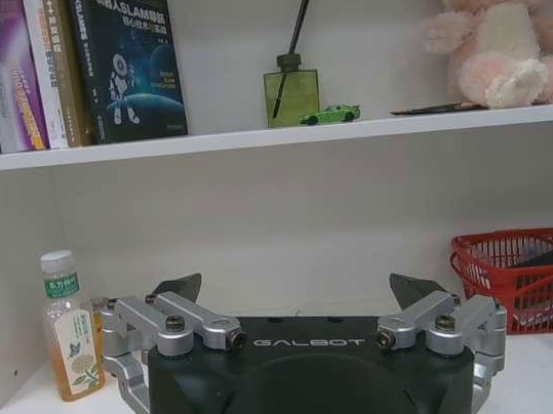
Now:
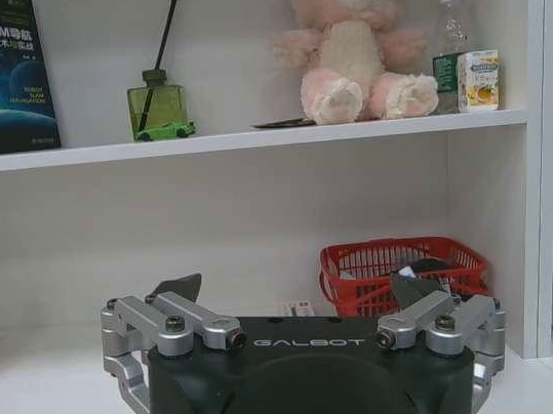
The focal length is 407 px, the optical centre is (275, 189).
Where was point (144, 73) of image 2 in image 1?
[279, 57]
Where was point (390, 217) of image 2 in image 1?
[518, 207]
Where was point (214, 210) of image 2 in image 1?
[340, 200]
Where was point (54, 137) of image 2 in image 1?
[183, 124]
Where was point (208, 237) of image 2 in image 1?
[332, 227]
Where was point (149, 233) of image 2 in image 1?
[271, 223]
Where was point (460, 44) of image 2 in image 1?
out of view
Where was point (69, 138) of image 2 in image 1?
[193, 125]
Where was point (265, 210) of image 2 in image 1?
[391, 200]
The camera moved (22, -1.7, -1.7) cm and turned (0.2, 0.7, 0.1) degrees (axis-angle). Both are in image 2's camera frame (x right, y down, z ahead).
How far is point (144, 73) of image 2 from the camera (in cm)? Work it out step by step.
In image 1: (279, 57)
Lens distortion: small
With the camera's turn undone = (279, 57) rotated by (-0.2, -0.7, -0.1) degrees = (274, 59)
Disparity in x = 274 - 144 = 130 px
Pixels from centre = 274 - 275 = -1 px
Depth = (focal length × move right - pixels from centre × move ahead) / disparity = (407 × 22 - (-1) × (-1.7)) / 130 = (8954 - 1.7) / 130 = 8952.3 / 130 = 68.9 cm
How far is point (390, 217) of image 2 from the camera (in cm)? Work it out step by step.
In image 1: (518, 207)
Lens distortion: small
With the camera's turn undone = (518, 207) rotated by (-0.2, -0.7, -0.1) degrees = (511, 208)
Disparity in x = 511 - 390 = 121 px
Pixels from centre = 511 - 275 = 236 px
Depth = (focal length × move right - pixels from centre × move ahead) / disparity = (407 × 22 - 236 × (-1.7)) / 121 = (8954 - (-401.2)) / 121 = 9355.2 / 121 = 77.3 cm
